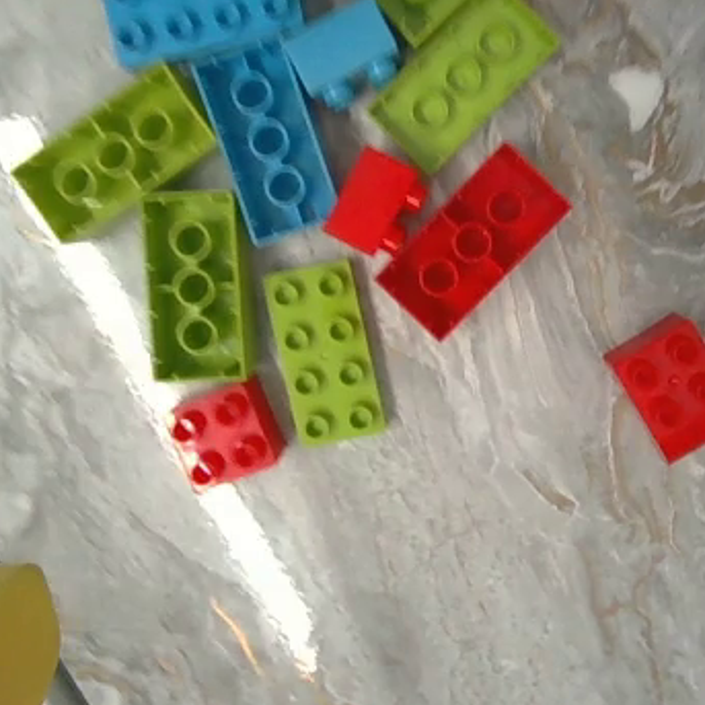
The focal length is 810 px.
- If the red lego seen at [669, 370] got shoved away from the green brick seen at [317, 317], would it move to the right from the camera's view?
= yes
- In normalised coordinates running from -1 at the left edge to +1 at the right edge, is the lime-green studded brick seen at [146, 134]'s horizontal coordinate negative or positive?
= negative
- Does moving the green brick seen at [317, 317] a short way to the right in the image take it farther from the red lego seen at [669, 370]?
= no
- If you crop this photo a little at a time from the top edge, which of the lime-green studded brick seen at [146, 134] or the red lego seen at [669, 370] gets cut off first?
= the lime-green studded brick
